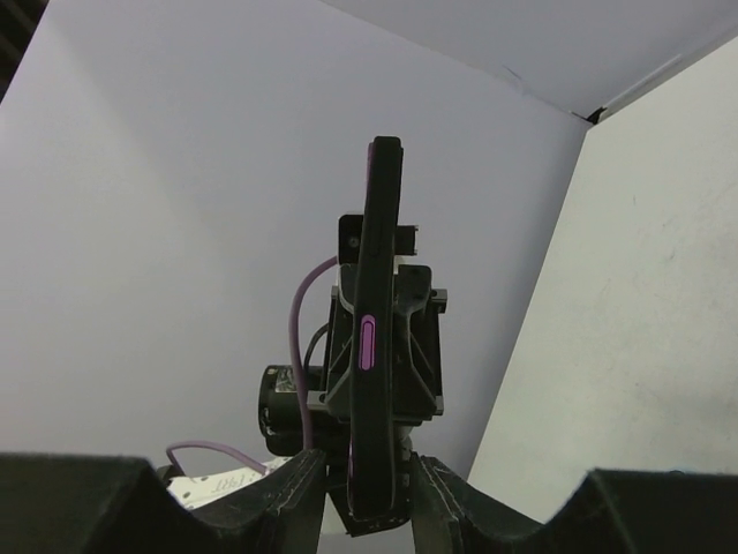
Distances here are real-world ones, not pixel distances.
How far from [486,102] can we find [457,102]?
4.6cm

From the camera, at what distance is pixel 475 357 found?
2.201 feet

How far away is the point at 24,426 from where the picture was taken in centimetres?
57.7

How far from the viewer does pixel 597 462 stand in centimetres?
40.3

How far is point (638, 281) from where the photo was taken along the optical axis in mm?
427

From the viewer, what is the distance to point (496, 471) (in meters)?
0.55

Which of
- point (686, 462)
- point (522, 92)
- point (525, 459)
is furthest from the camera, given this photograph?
point (522, 92)

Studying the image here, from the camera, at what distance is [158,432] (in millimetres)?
612

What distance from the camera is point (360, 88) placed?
2.214ft

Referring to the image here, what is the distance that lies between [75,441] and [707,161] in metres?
0.78

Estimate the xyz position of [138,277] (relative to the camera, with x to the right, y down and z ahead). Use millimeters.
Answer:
(-312, 3, 618)

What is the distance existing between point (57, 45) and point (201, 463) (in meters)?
0.58

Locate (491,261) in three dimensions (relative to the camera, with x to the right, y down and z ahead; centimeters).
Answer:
(18.8, -2.1, 68.1)

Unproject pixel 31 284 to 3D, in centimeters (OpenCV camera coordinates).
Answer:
(-43.1, 1.2, 57.8)

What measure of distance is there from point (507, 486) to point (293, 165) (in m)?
0.50

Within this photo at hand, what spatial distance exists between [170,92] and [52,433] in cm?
48.2

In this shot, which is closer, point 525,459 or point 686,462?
point 686,462

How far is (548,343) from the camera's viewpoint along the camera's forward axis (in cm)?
53.1

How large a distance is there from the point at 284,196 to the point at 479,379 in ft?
1.28

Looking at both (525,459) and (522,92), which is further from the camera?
(522,92)

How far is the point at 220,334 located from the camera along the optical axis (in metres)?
0.63

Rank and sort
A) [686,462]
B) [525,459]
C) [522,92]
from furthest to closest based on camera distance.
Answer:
[522,92]
[525,459]
[686,462]

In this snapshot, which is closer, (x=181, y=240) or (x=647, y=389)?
(x=647, y=389)
